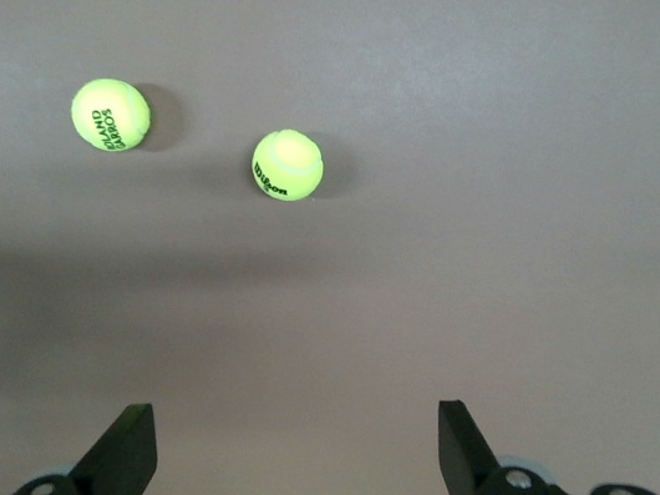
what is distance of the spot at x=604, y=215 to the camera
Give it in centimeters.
approx. 50.7 centimeters
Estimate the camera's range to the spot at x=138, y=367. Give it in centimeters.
approx. 56.1 centimeters
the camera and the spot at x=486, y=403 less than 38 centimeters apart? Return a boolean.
false
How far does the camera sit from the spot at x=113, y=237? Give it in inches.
approx. 20.5 inches
